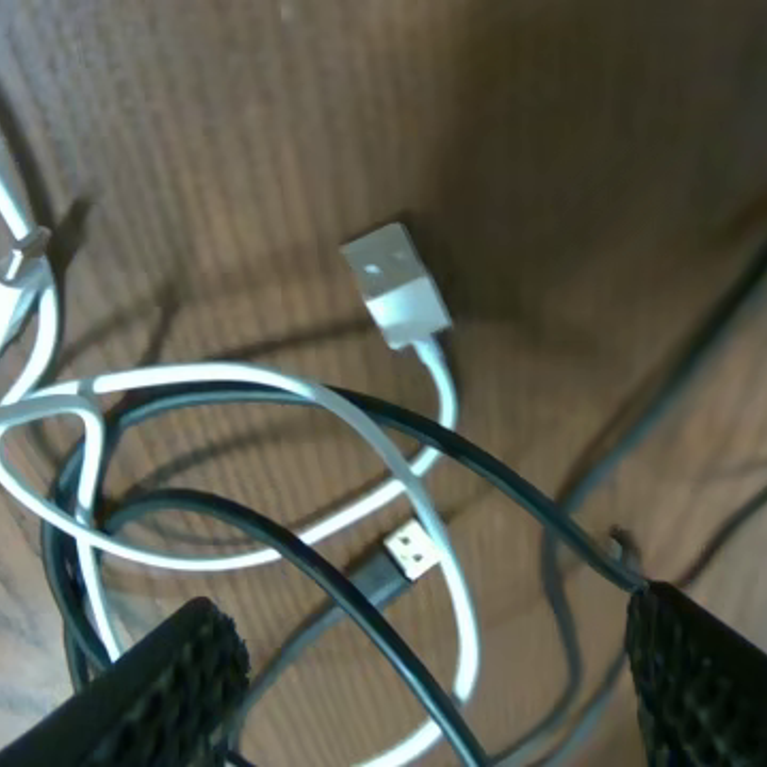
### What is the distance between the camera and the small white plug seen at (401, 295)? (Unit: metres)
About 0.14 m.

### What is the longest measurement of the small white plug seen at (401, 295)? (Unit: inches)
About 1 in.

